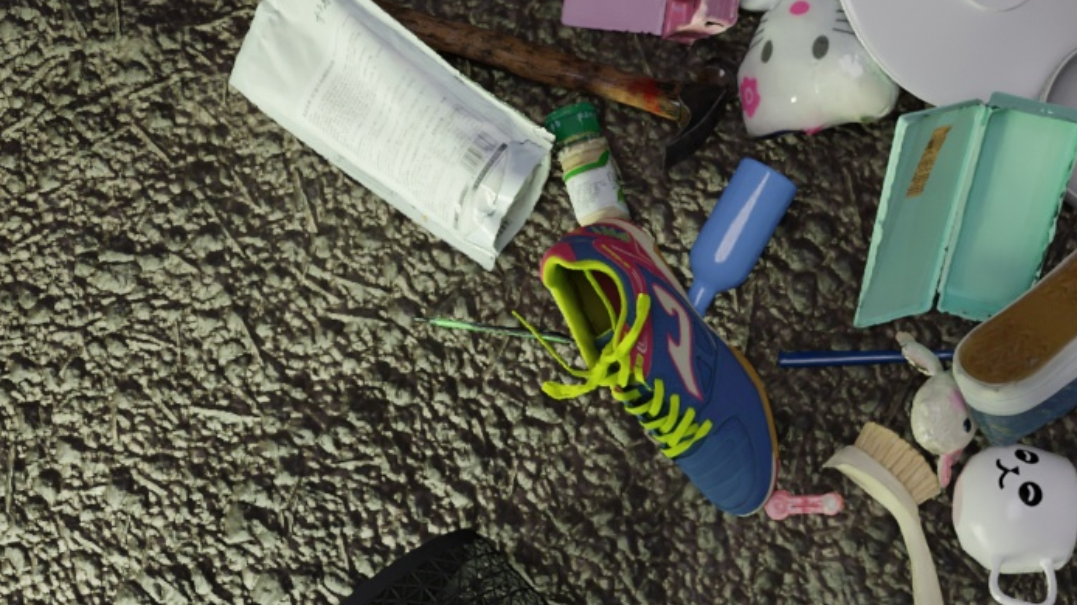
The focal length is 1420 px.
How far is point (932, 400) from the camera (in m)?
0.981
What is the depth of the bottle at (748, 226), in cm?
105.4
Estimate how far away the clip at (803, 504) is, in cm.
104.6
